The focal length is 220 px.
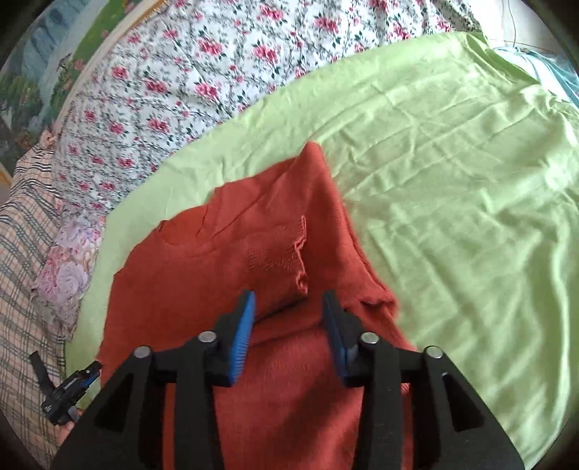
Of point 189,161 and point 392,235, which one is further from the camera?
point 189,161

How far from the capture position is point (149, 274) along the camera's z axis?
0.302 m

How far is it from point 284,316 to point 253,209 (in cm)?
15.5

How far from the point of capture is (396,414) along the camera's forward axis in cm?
4.1

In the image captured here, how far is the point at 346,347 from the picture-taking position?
0.238 ft

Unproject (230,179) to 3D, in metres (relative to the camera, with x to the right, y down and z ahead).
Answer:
(-0.095, -0.098, 0.351)

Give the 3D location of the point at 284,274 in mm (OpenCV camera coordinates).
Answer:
(-2, 27, 167)

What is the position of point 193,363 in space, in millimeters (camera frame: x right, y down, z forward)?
(-32, 42, 62)

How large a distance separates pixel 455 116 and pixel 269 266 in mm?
274

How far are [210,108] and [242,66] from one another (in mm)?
119

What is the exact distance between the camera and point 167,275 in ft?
0.913

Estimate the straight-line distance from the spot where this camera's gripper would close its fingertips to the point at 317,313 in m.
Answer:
0.026

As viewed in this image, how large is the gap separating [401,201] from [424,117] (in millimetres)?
140

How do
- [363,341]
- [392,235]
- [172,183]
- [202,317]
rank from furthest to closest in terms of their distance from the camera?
[172,183]
[202,317]
[392,235]
[363,341]

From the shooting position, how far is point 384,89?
10.24 inches

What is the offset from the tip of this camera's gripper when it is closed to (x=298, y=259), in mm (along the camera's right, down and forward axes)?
(7, -21, 37)

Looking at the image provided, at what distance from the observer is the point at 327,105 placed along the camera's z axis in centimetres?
30.3

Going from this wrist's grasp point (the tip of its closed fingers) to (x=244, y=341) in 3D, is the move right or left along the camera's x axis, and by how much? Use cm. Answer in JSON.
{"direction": "left", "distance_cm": 1.9}

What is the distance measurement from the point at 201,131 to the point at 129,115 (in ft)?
0.635

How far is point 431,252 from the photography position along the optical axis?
0.132 metres

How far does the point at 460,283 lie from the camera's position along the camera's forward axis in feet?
0.353

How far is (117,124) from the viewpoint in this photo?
1.191ft

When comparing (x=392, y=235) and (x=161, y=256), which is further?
(x=161, y=256)

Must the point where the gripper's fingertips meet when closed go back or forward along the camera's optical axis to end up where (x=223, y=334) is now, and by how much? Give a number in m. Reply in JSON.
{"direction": "back", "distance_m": 0.049}

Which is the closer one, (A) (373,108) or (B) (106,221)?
(A) (373,108)

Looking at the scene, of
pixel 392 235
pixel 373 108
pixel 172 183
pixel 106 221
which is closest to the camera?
pixel 392 235

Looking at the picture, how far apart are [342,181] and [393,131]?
9.3 cm
